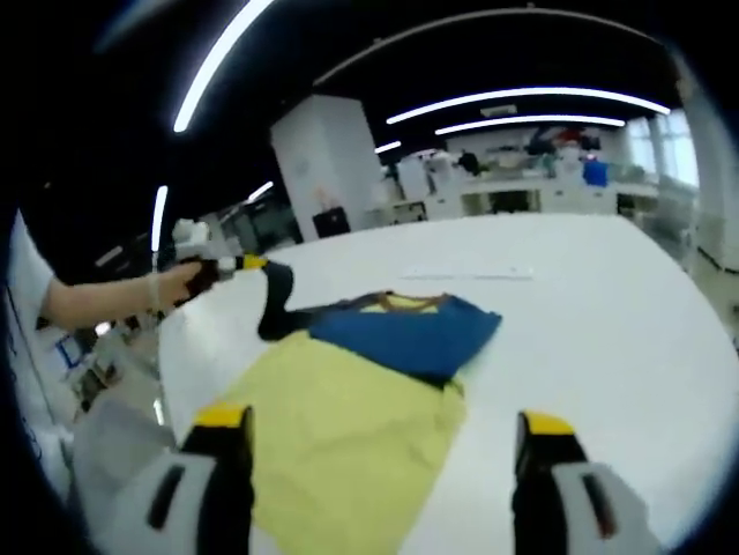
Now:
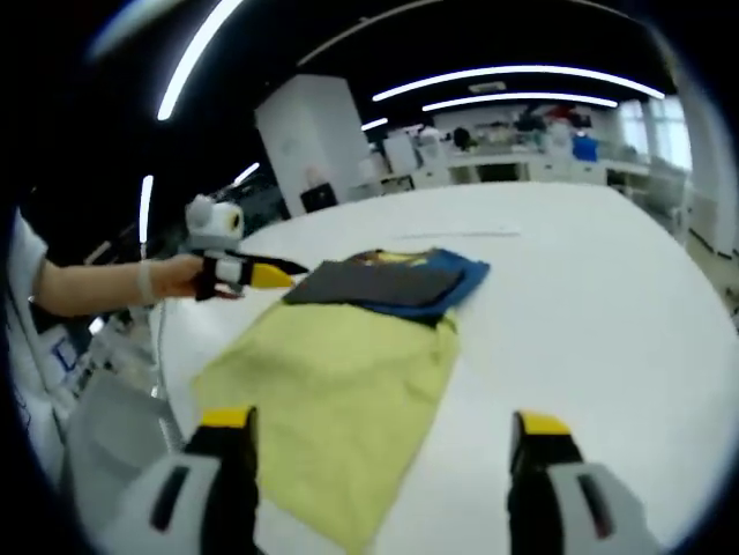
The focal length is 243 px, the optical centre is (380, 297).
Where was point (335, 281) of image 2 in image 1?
[343, 327]
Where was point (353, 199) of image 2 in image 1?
[364, 227]
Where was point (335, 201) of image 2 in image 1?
[347, 226]
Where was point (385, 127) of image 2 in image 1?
[398, 151]
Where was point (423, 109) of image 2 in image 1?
[435, 132]
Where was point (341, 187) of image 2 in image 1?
[353, 212]
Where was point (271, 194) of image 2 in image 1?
[284, 214]
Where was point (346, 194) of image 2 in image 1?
[359, 219]
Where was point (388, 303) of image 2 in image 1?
[395, 357]
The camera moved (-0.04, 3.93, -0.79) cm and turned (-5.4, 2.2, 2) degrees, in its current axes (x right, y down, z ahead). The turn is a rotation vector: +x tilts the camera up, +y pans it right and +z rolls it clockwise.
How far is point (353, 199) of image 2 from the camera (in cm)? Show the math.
In image 1: (364, 227)
Lens distortion: small
Corrected for the turn = (364, 227) rotated by (5.4, -2.2, -2) degrees = (351, 202)
Parallax in y = 202 - 199 = 3 px, too small to triangulate
Depth ~ 297.2 cm
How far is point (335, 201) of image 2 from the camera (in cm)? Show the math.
In image 1: (347, 226)
Lens distortion: small
Corrected for the turn = (347, 226) rotated by (5.4, -2.2, -2) degrees = (333, 201)
Parallax in x = 333 - 335 = -2 px, too small to triangulate
Depth ~ 271.7 cm
